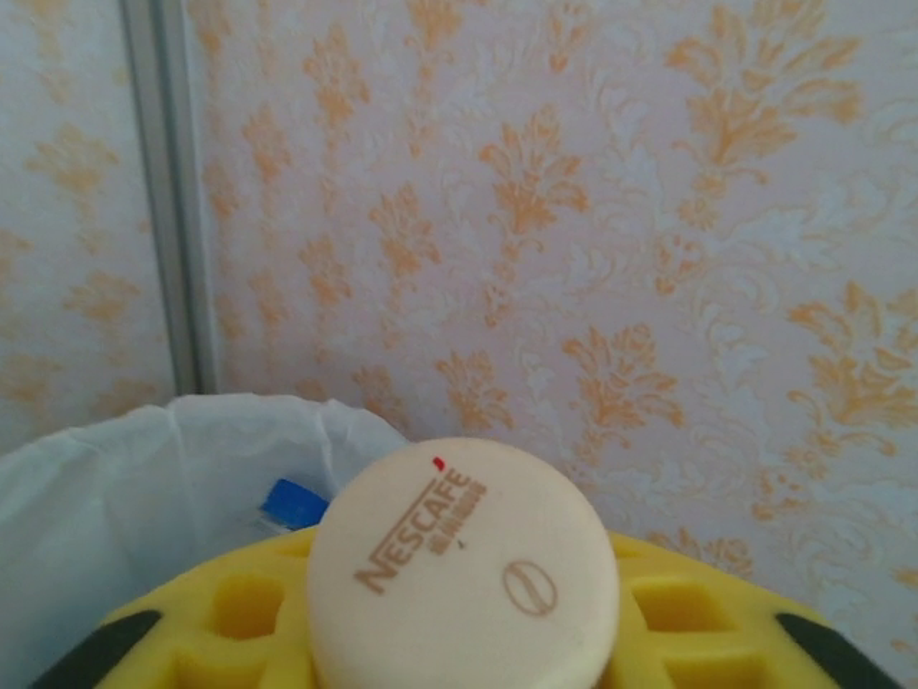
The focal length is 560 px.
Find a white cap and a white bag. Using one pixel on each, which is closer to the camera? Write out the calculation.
White cap: pixel (464, 573), depth ~ 5.9 cm
White bag: pixel (112, 505), depth ~ 24.8 cm
Depths: 5.9 < 24.8
Closer to the camera: white cap
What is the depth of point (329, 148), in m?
0.33
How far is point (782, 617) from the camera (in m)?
0.06
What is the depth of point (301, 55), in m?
0.32
